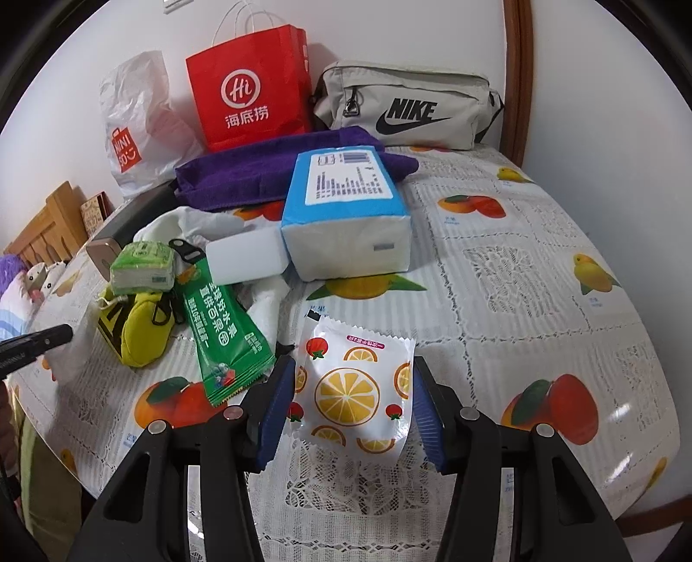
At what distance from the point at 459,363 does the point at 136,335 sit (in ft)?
0.741

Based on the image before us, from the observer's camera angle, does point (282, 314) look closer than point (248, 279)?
No

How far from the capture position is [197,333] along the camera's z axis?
16.4cm

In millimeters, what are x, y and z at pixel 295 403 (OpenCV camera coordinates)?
(-25, 49, 109)

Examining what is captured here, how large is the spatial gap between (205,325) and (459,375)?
6.81 inches

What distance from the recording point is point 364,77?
1.207 ft

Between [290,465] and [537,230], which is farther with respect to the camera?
[537,230]

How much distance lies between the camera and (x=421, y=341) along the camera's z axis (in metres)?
0.163

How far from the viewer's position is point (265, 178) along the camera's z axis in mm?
288

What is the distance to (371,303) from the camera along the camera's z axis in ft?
0.617

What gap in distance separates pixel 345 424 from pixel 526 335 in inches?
5.53

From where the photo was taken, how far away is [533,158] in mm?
477

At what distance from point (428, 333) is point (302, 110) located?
0.482 meters

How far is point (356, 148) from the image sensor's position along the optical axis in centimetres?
26.0

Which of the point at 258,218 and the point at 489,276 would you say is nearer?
the point at 489,276

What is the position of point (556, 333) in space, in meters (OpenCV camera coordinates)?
(0.154, 0.029, 0.155)

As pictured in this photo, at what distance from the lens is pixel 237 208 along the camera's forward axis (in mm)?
309

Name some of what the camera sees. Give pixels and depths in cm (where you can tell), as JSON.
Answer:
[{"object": "purple towel", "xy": [259, 172]}, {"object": "fruit-print tablecloth", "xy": [540, 281], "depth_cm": 19.1}, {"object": "white Miniso bag", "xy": [133, 126]}, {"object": "red paper bag", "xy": [251, 95], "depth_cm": 37.9}, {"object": "green sachet", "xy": [225, 341], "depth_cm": 16.1}, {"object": "grey Nike bag", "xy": [406, 108], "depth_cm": 38.8}]
